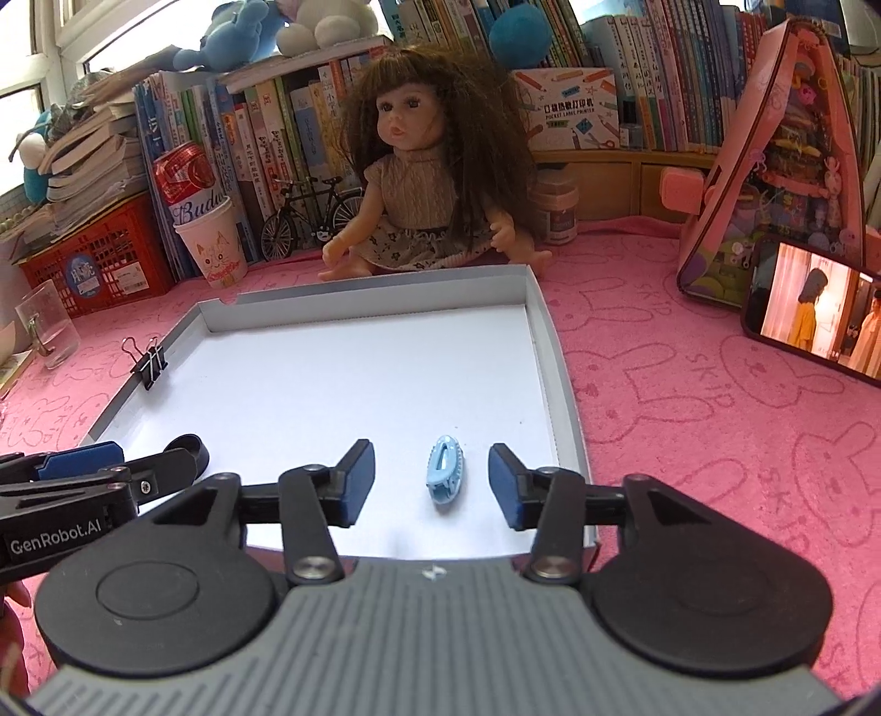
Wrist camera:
Input: From which side of the photo should a sideways-moving cover start so that the black binder clip located at x=148, y=363 stays visible longer than the light blue hair clip located at x=445, y=475, right or left?
A. right
B. left
Output: A
Input: Which way do you tap the black binder clip located at x=148, y=363, right or left in this view, to open the gap between it and the light blue hair clip located at x=445, y=475?
A. right
B. left
Output: B
Input: If the two were slid sideways, each keeping its distance from the camera, until they overlapped in the picture, which of the light blue hair clip located at x=445, y=475 or the black binder clip located at x=148, y=363 would be partly hidden?
A. the black binder clip
B. the light blue hair clip
Output: A
